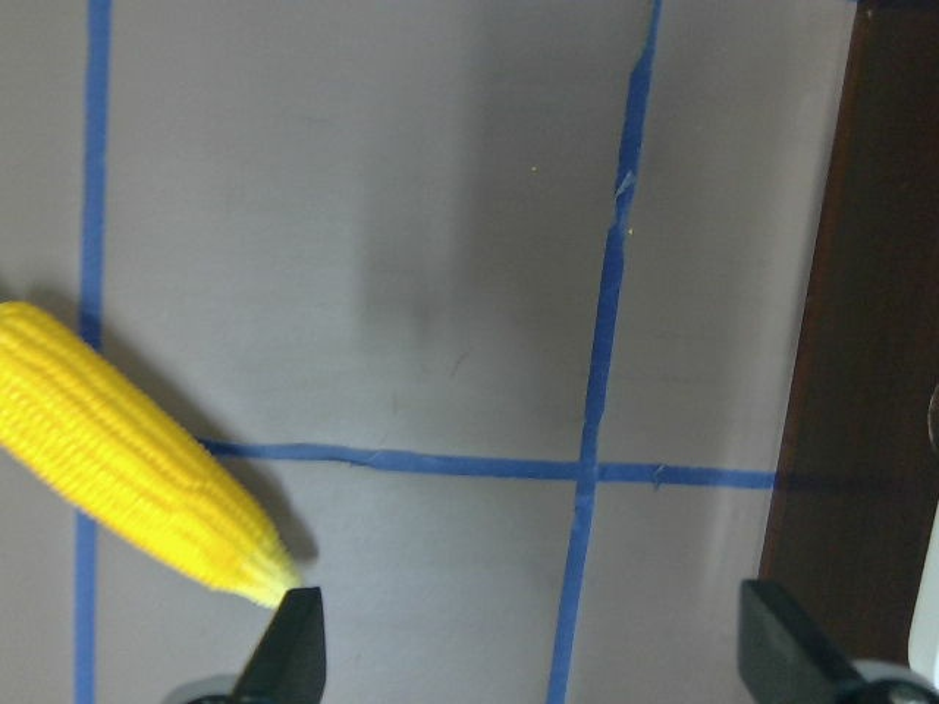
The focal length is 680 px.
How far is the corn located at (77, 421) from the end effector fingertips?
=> 8.4in
